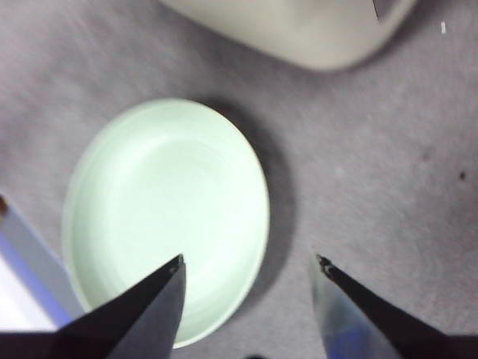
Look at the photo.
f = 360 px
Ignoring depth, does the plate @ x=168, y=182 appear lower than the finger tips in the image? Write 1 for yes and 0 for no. 0
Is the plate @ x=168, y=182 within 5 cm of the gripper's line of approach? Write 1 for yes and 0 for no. 0
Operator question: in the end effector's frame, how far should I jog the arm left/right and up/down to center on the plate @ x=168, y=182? left by 7.3 cm / down by 3.6 cm
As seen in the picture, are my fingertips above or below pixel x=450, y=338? above
